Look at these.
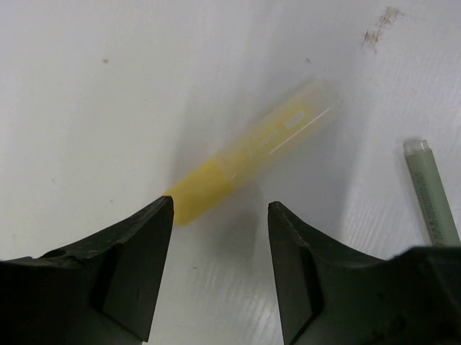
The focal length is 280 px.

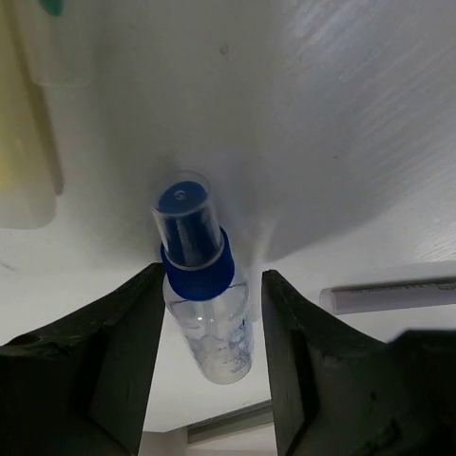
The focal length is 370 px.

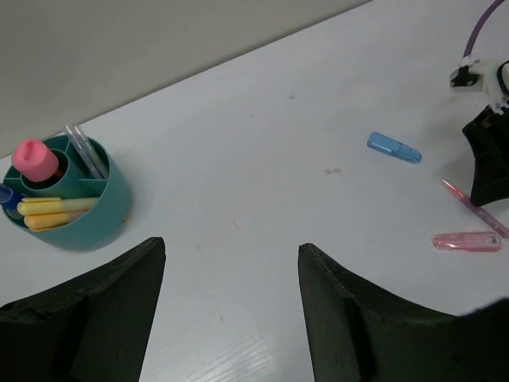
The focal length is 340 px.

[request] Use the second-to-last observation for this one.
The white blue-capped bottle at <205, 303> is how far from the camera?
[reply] The camera is separated from the white blue-capped bottle at <205, 303> by 5.2 inches.
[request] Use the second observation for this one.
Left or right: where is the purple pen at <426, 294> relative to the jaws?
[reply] The purple pen at <426, 294> is positioned to the gripper's right.
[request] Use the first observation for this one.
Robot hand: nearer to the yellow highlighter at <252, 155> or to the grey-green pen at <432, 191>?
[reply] The jaws are nearer to one of the yellow highlighter at <252, 155> and the grey-green pen at <432, 191>, namely the yellow highlighter.
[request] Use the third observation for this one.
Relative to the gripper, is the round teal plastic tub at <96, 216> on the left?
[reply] Yes.
